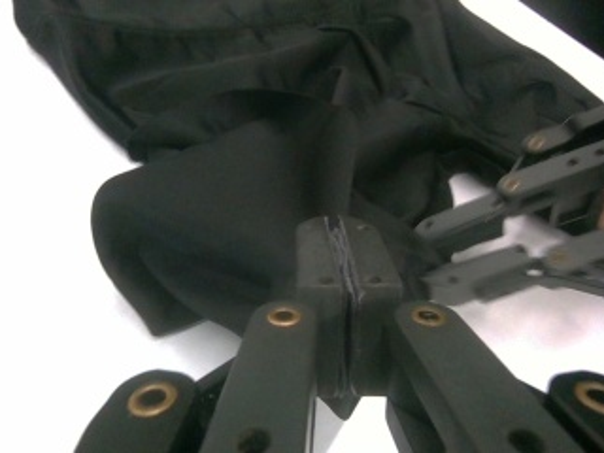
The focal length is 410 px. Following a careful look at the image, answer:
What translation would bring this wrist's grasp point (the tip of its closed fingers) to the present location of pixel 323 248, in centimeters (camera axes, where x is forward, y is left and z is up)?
(-2.1, 0.2, 0.3)

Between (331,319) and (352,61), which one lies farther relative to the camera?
(352,61)

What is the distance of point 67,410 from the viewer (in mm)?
122

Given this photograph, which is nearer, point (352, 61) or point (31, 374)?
point (31, 374)

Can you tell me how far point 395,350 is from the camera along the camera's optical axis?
71 mm

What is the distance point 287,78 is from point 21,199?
141mm

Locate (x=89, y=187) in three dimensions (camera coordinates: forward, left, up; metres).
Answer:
(0.165, 0.087, 0.016)

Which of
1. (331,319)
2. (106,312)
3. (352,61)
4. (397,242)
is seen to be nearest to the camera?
(331,319)

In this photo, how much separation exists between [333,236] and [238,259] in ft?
0.103

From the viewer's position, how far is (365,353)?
7.9cm

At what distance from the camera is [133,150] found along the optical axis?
178 mm

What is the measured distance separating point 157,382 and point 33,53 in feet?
0.663

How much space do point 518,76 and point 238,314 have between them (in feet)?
0.964

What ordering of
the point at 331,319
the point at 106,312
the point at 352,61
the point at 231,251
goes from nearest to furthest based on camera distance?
the point at 331,319 < the point at 231,251 < the point at 106,312 < the point at 352,61

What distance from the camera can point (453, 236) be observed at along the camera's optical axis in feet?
0.580

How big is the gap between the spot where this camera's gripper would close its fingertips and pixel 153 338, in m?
0.072

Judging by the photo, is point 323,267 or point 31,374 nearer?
point 323,267

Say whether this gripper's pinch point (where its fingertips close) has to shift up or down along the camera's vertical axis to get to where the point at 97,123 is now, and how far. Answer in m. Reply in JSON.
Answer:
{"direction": "up", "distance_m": 0.054}

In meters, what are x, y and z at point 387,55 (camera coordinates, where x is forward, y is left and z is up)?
(0.289, -0.060, 0.120)

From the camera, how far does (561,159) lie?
169 mm

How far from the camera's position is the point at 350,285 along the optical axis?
0.081m

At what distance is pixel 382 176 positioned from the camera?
0.206m

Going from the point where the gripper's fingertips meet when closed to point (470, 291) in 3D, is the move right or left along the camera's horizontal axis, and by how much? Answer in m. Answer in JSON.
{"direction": "right", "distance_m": 0.057}

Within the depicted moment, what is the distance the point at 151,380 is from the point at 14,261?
0.112 metres

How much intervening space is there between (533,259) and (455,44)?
0.751 ft

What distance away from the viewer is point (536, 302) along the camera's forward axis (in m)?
0.212

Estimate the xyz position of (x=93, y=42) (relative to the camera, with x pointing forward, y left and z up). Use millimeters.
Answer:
(196, 102, 90)
